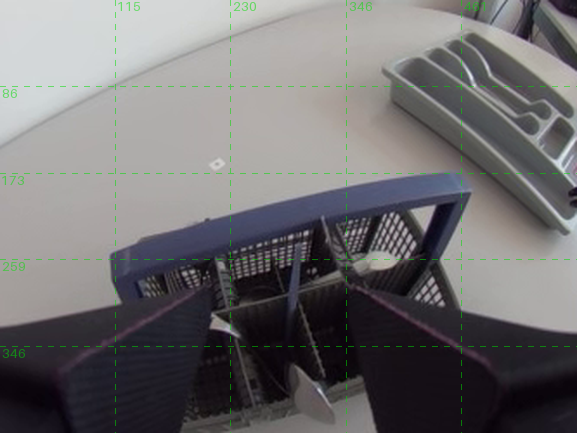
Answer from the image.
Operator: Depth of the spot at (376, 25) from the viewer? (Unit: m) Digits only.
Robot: 0.735
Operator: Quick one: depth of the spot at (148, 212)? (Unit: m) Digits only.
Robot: 0.450
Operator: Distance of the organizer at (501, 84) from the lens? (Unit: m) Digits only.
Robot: 0.596
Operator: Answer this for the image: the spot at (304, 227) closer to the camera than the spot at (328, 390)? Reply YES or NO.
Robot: YES
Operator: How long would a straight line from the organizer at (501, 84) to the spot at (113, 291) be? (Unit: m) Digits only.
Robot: 0.681
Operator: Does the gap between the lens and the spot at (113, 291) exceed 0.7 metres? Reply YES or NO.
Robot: NO
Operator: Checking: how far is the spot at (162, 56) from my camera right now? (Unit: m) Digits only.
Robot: 0.631
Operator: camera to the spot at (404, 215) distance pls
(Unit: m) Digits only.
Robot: 0.318
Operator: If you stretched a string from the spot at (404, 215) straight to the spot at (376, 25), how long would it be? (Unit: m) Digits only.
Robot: 0.583
